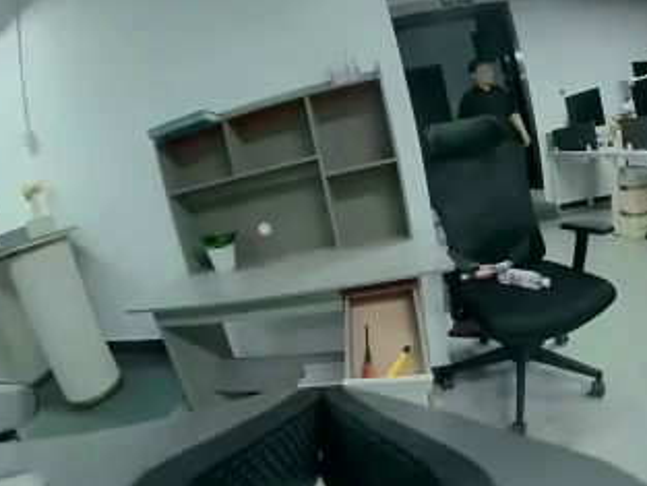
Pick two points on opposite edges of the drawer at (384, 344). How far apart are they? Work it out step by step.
Real size ≈ 20.4 cm
Edge pixels: (346, 344), (424, 344)
Size in pixels = 424 − 346 = 78 px
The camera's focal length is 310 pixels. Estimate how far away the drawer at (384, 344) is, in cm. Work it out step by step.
Depth = focal length × real size / size in pixels = 310 × 20.4 / 78 = 81.1 cm
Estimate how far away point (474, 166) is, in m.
1.328
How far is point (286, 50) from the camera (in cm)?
107.8
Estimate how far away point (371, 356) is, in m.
0.774
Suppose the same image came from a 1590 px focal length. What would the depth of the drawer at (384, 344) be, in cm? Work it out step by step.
Depth = focal length × real size / size in pixels = 1590 × 20.4 / 78 = 415.8 cm
